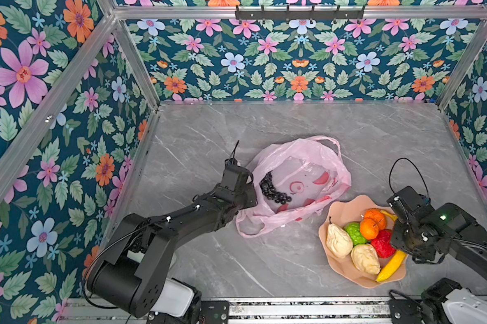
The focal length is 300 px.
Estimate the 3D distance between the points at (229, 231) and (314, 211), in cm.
26.3
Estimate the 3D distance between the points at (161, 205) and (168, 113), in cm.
40.3
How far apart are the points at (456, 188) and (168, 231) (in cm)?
90.6
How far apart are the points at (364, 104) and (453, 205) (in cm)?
70.6
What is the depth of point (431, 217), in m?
0.568
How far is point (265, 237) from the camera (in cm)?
88.7
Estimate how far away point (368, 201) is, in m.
0.897
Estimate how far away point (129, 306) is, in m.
0.427
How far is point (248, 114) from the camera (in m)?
1.203
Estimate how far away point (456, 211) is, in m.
0.567
